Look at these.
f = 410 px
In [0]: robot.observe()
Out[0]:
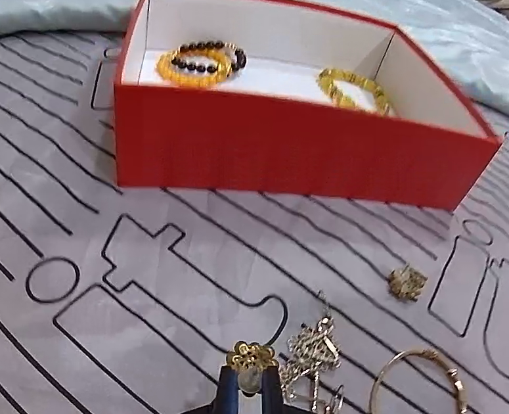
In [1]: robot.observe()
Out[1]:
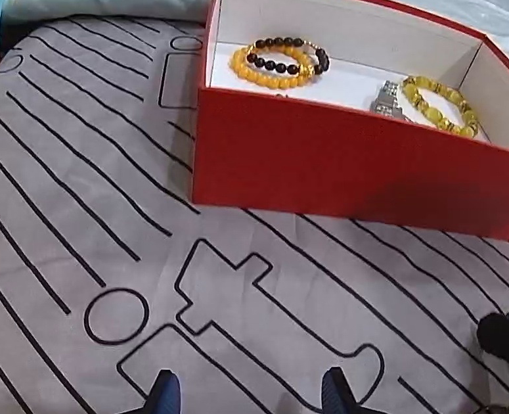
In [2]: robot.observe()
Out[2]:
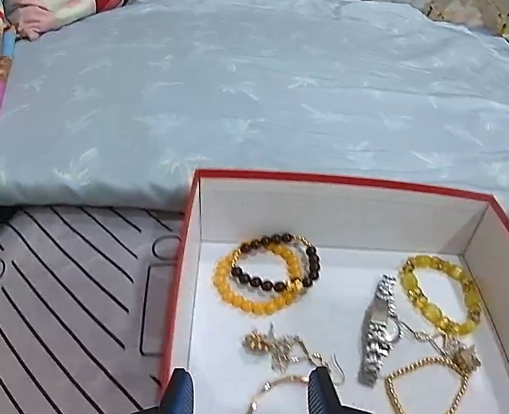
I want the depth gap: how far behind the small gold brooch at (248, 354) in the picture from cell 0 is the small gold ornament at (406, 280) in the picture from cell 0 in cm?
7.9 cm
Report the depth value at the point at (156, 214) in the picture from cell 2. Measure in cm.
32.0 cm
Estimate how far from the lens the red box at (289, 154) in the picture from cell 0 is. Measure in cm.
21.2 cm
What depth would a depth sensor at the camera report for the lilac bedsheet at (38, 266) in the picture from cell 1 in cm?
15.6 cm
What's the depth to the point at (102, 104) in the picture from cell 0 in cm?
26.3 cm
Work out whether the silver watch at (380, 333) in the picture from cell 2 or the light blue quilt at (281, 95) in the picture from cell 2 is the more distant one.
The light blue quilt
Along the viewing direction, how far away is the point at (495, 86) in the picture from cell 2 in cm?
66.2 cm
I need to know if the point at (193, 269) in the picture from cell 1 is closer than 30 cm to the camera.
Yes
